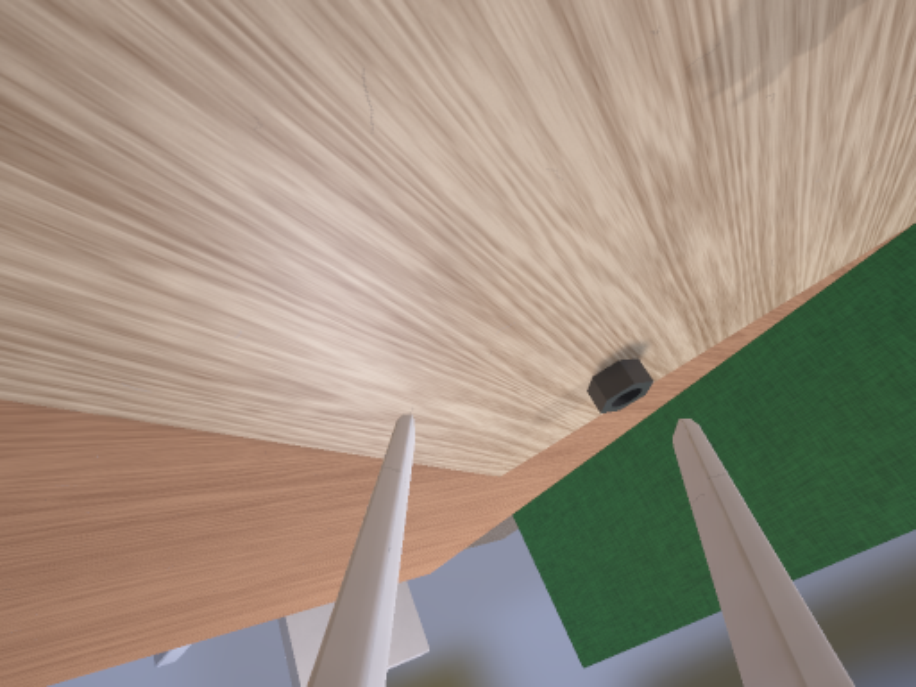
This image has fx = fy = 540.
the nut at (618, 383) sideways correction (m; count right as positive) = +0.071
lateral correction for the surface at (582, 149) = right
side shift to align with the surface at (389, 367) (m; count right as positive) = -0.047
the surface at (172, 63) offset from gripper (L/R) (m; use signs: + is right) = -0.070
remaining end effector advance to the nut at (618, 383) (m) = 0.169
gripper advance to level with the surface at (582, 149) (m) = 0.103
